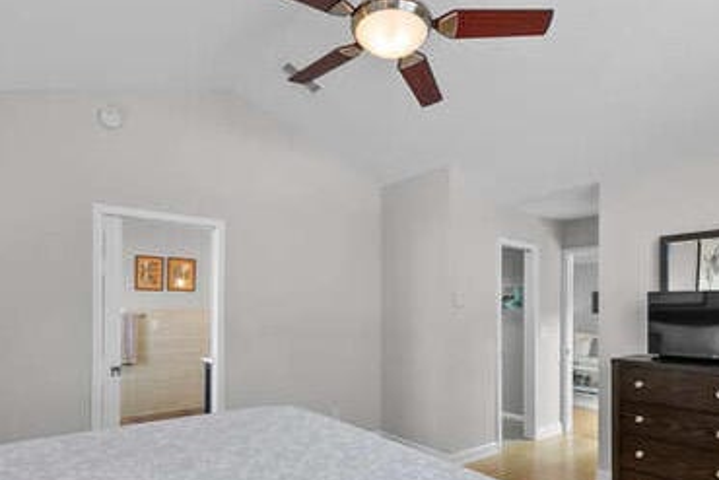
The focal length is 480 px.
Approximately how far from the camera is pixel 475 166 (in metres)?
3.86

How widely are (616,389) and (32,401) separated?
11.7 ft

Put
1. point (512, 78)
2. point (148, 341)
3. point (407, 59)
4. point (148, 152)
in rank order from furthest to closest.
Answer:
point (148, 341), point (148, 152), point (512, 78), point (407, 59)

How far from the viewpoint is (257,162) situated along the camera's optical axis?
154 inches

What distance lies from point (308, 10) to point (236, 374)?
8.09 feet

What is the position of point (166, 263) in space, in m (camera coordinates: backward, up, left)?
(-5.17, -0.29, 2.06)

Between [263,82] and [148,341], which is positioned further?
[148,341]

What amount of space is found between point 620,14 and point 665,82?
20.5 inches

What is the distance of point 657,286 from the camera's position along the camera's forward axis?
3.07m

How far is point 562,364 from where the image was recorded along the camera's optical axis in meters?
4.57

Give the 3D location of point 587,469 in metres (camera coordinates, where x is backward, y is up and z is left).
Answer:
(-3.55, -1.84, -1.82)

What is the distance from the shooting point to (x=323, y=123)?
3.92 meters

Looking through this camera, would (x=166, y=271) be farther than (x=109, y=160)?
Yes

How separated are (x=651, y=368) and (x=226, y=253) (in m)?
2.95

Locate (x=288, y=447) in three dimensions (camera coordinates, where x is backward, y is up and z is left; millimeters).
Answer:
(-1747, -803, 271)

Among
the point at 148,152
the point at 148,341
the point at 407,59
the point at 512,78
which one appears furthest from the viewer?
the point at 148,341

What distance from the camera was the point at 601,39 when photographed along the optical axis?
2.46 metres

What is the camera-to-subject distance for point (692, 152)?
3.00 m

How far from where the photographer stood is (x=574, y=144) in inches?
128

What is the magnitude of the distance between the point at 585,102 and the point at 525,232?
1812 millimetres

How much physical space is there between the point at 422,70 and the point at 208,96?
216 cm

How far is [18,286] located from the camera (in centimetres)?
291
